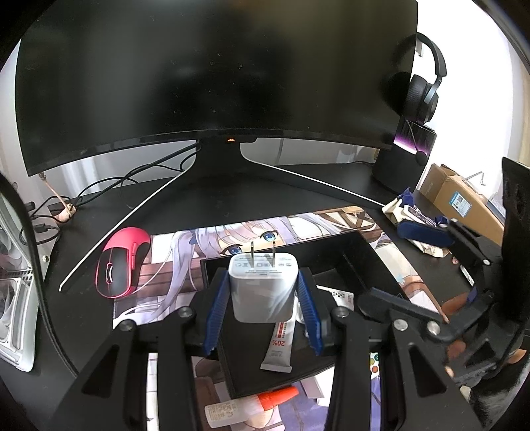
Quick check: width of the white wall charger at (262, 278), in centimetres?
approx. 3.7 centimetres

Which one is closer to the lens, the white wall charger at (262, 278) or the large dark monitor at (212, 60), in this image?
the white wall charger

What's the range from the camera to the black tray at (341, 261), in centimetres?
approx. 24.5 centimetres

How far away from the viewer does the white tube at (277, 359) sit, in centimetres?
approx. 15.9 centimetres

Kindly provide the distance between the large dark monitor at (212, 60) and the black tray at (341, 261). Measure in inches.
approx. 11.0 inches

